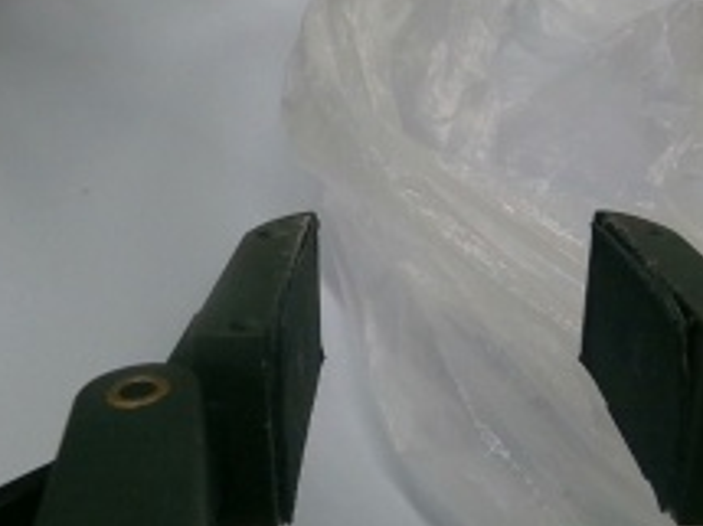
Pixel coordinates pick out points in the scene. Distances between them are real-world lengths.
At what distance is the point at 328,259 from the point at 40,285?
8.5cm

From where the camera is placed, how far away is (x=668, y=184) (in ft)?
0.581

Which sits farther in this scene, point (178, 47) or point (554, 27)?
point (178, 47)

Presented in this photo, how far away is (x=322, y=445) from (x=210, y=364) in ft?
0.319

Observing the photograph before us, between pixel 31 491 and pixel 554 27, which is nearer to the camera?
pixel 31 491

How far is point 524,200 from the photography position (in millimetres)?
184

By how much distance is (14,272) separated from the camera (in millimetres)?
217

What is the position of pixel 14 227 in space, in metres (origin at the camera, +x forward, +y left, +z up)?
(0.227, 0.103, 0.011)

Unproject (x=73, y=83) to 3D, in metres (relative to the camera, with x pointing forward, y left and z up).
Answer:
(0.257, 0.097, 0.063)

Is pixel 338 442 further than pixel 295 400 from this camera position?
Yes

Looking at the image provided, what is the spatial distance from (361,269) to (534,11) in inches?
3.93

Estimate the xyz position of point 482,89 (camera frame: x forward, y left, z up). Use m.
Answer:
(0.204, -0.038, 0.051)

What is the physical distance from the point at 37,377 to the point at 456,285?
0.113 metres

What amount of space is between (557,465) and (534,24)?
5.22 inches

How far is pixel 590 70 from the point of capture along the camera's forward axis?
199 mm

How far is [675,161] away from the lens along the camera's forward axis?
0.589 feet

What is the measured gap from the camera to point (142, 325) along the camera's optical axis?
0.642 ft

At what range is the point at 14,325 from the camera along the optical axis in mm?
207

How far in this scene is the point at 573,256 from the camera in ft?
0.567

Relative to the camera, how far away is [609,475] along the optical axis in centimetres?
14.6

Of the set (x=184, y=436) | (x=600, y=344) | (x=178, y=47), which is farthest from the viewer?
(x=178, y=47)

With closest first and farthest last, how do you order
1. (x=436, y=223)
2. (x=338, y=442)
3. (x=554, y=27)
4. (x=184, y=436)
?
1. (x=184, y=436)
2. (x=338, y=442)
3. (x=436, y=223)
4. (x=554, y=27)

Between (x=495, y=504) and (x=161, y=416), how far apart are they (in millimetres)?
101
